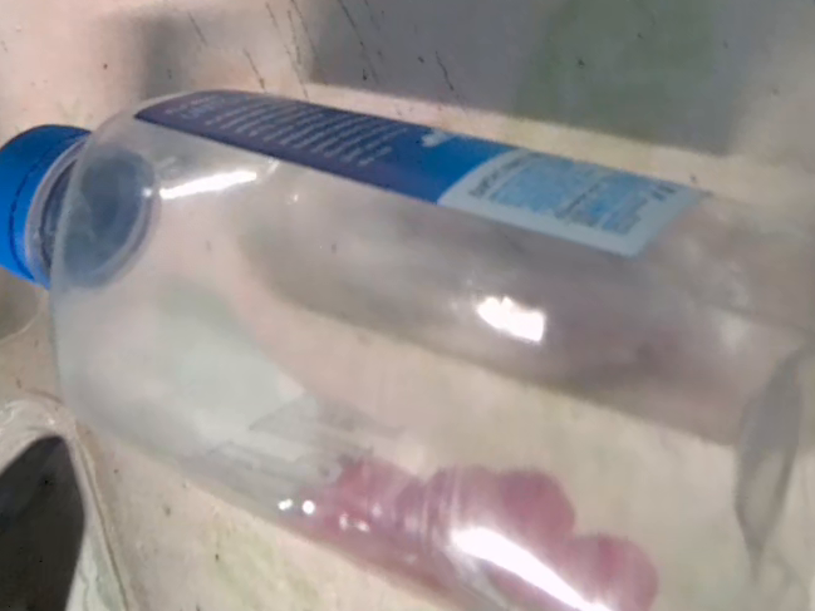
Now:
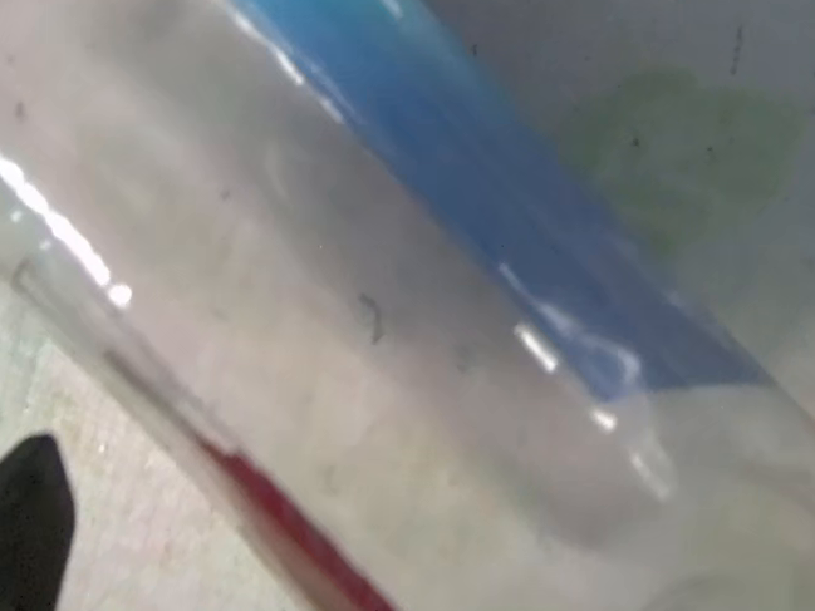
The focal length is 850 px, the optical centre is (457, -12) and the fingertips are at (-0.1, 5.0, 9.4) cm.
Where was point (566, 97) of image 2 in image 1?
[514, 55]
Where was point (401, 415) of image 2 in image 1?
[513, 384]
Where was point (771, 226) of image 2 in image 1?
[724, 75]
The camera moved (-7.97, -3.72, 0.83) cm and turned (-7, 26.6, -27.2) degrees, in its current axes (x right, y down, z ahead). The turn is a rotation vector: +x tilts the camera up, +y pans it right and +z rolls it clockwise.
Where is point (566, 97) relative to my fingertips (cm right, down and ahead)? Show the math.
Same point in image 1: (514, 55)
Lens distortion: small
With the camera's turn undone = (514, 55) rotated by (7, -26.6, 27.2) degrees = (101, -125)
Shift in x = 101 - 566 = -465 px
Pixels from centre = 101 - 457 = -356 px
Depth = (focal length · move right - pixels from centre · move ahead) / shift = (850 · (-7.97) - (-356) · 0.83) / (-465) = (-6774.5 - (-295.48)) / (-465) = -6479.02 / (-465) = 13.9 cm
Right of the camera = (x - centre x) · depth / focal length = (566 - 457) · 13.9 / 850 = 1.8 cm
Down from the camera = (y - centre y) · depth / focal length = (97 - (-12)) · 13.9 / 850 = 1.8 cm
From the fingertips = (right, down, depth) - fingertips = (1.8, 1.8, 13.9) - (-0.1, 5.0, 9.4) = (1.9, -3.2, 4.5) cm
Between the fingers? no
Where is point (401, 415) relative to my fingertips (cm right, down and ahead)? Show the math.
Same point in image 1: (513, 384)
Lens distortion: small
With the camera's turn undone = (513, 384) rotated by (7, -26.6, 27.2) degrees = (-66, 191)
Shift in x = -66 - 401 = -467 px
Pixels from centre = -66 - 457 = -523 px
Depth = (focal length · move right - pixels from centre · move ahead) / shift = (850 · (-7.97) - (-523) · 0.83) / (-467) = (-6774.5 - (-434.09)) / (-467) = -6340.41 / (-467) = 13.6 cm
Right of the camera ≈ -0.9 cm
Down from the camera ≈ 6.4 cm
From the fingertips = (right, down, depth) - fingertips = (-0.9, 6.4, 13.6) - (-0.1, 5.0, 9.4) = (-0.8, 1.4, 4.2) cm
Between the fingers? no
